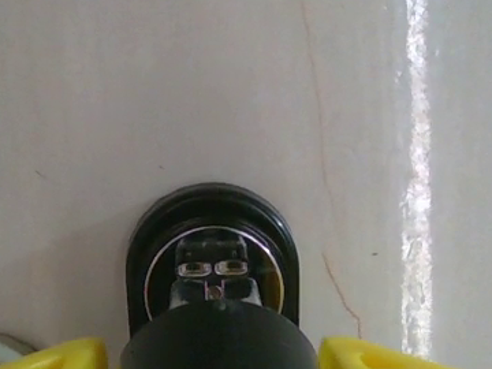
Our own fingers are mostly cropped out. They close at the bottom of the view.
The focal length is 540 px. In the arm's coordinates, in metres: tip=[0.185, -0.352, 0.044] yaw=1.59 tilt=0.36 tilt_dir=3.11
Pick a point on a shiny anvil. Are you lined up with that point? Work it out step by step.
Shiny anvil: at (209, 261)
Where the gripper would land: (210, 309)
Gap right in the picture ≈ -0.001 m
Gap up in the picture ≈ 0.015 m
Picture right, in the arm's axes = (cos(yaw), sin(yaw)) = (cos(1.59), sin(1.59)) = (-0.019, 1.000)
Picture up, in the arm's axes = (-sin(yaw), cos(yaw)) = (-1.000, -0.019)
Move = gap right × picture right + gap up × picture up = -0.001 × (-0.019, 1.000) + 0.015 × (-1.000, -0.019) = (-0.015, -0.001) m
Goal = tip + move = (0.185, -0.352) + (-0.015, -0.001) = (0.170, -0.353) m
Distance to move = √((-0.015)² + (-0.001)²) = 0.015 m
Lined up (within 0.02 m)? 0.015 < 0.02, so yes
